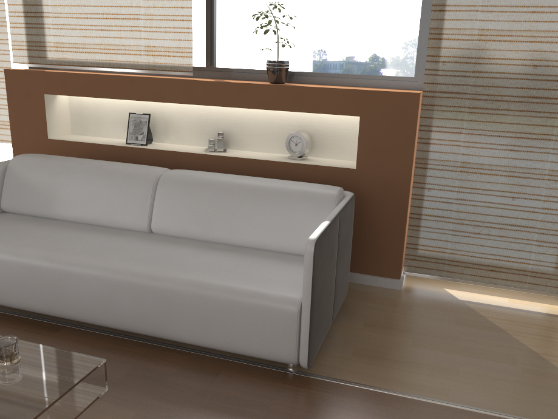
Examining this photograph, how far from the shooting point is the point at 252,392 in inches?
89.2

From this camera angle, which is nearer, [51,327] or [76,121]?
[51,327]

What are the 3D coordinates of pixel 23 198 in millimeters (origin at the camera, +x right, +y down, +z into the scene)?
(-1560, -68, 3321)

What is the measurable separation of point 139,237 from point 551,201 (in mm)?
2334

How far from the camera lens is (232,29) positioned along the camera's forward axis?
3.64m

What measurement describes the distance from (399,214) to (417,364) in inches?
39.8

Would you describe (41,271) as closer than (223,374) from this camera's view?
No

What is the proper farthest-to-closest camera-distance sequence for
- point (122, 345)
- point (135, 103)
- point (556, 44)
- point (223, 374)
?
point (135, 103), point (556, 44), point (122, 345), point (223, 374)

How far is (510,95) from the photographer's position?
2.96 m

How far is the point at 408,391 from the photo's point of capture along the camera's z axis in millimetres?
2302

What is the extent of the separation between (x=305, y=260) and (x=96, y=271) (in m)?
1.03

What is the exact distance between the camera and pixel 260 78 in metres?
3.62

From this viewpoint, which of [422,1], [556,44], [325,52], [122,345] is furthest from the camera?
[325,52]

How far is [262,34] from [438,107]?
1.27 m

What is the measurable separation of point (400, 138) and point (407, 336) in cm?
113

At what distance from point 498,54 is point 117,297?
2365 millimetres

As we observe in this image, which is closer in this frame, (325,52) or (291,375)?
(291,375)

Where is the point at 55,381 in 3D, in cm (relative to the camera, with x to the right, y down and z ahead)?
(-74, 57, 180)

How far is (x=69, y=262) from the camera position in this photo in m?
2.62

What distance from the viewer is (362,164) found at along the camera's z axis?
3.24 meters

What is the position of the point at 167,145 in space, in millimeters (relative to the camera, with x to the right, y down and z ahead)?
(-789, -452, 3830)

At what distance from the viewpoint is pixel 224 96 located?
341cm

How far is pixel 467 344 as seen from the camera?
2715 mm
